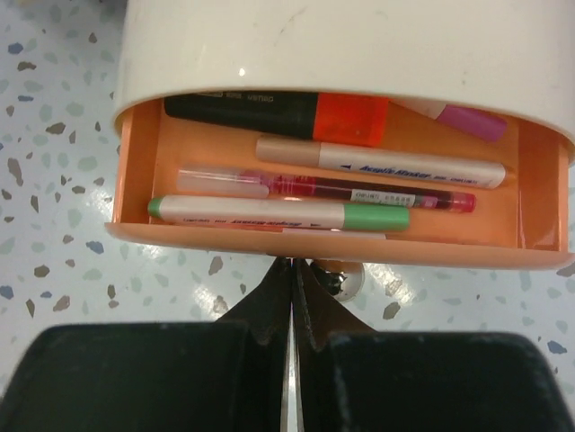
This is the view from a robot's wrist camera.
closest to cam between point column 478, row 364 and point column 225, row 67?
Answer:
Point column 478, row 364
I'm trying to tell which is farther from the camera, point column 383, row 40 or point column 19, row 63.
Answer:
Point column 19, row 63
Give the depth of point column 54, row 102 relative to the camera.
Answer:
362 millimetres
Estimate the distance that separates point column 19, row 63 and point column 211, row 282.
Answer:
303 millimetres
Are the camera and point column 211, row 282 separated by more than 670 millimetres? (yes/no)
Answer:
No
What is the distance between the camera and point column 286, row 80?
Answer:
93 millimetres
